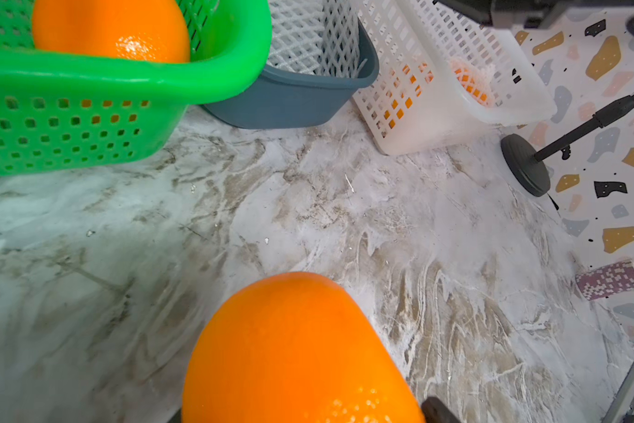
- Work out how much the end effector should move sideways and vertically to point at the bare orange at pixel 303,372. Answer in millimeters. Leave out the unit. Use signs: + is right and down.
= [-1, -30]
